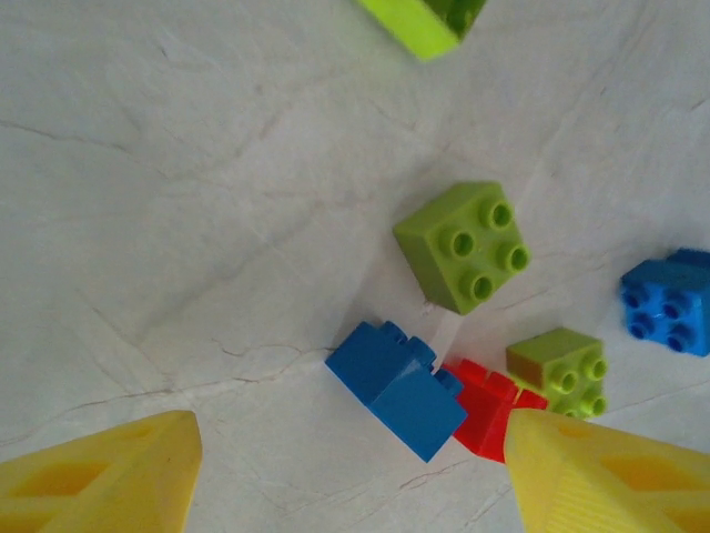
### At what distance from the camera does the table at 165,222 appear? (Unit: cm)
about 11.6cm

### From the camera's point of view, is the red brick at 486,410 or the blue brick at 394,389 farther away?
the red brick

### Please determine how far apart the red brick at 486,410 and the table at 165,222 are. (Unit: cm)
about 11.1cm

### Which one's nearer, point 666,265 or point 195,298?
point 195,298

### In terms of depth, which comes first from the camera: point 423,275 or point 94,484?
point 94,484

